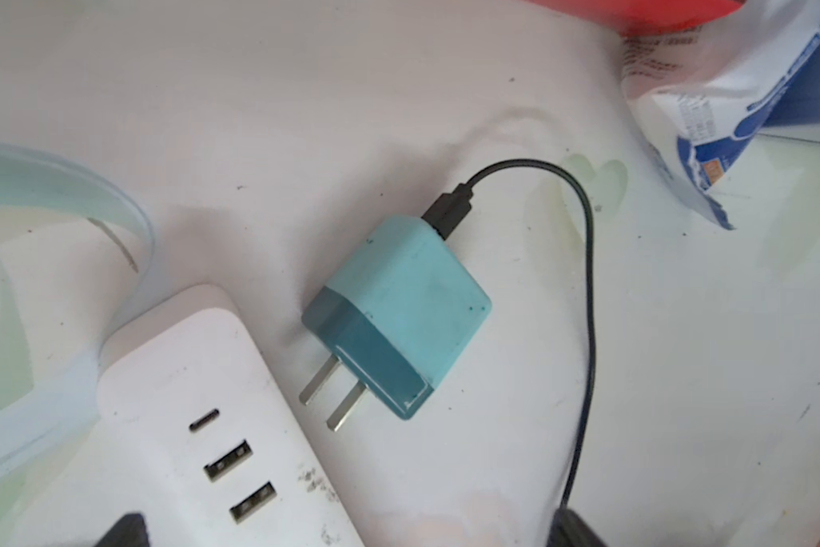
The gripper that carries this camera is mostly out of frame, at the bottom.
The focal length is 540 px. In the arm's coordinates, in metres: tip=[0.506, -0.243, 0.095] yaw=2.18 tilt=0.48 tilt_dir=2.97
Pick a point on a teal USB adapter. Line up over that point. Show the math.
Teal USB adapter: pixel (394, 314)
Spot straight below the gripper: (282, 409)
Offset right in the picture ≈ 0.033 m
Offset up in the picture ≈ 0.022 m
Picture right, in the arm's axes = (cos(yaw), sin(yaw)) = (cos(2.18), sin(2.18)) = (-0.572, 0.820)
Picture up, in the arm's axes = (-sin(yaw), cos(yaw)) = (-0.820, -0.572)
Move = offset right · picture right + offset up · picture up = 0.033 · (-0.572, 0.820) + 0.022 · (-0.820, -0.572) = (-0.037, 0.014) m
New position = tip + move = (0.506, -0.243) + (-0.037, 0.014) = (0.469, -0.229) m
Length of the move = √((-0.037)² + 0.014²) = 0.040 m
Lined up before moving (within 0.02 m)? 0.040 ≥ 0.02, so no
